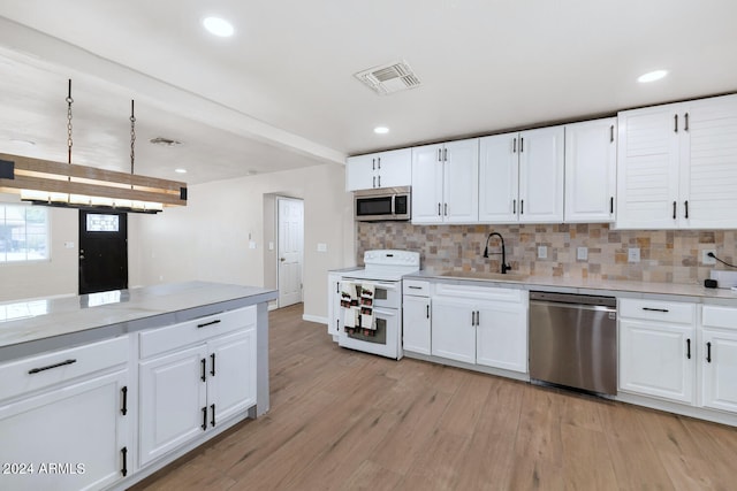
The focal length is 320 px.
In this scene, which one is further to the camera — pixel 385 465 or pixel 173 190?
pixel 173 190

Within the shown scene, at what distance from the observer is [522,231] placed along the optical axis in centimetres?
344

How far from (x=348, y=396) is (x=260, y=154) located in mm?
3168

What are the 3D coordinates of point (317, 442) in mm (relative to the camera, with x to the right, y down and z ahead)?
(-335, 1286, 2107)

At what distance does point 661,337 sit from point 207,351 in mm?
3205

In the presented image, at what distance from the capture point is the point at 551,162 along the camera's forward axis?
3.00 metres

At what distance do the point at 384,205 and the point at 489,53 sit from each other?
2.13 m

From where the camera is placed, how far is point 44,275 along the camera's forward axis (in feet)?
20.3

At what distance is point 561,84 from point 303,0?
189 cm

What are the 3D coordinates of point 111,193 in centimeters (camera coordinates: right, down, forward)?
(-156, -31, 196)

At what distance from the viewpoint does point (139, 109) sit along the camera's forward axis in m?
2.74

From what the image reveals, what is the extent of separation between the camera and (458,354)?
3.18 metres

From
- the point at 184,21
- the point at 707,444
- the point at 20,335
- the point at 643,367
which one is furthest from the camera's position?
the point at 643,367

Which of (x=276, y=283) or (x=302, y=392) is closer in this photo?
(x=302, y=392)

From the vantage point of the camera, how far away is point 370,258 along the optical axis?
13.9 ft

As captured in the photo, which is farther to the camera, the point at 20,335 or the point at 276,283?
the point at 276,283

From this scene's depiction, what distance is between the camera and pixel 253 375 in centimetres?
232

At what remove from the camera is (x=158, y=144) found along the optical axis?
3766 millimetres

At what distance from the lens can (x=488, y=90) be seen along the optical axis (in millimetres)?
2432

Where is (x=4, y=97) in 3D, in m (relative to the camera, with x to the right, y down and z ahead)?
(-2.83, -1.15, 2.51)

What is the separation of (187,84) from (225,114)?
45 centimetres

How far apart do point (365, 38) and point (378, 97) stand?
755mm

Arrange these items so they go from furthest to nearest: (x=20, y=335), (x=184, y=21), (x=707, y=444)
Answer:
1. (x=707, y=444)
2. (x=184, y=21)
3. (x=20, y=335)
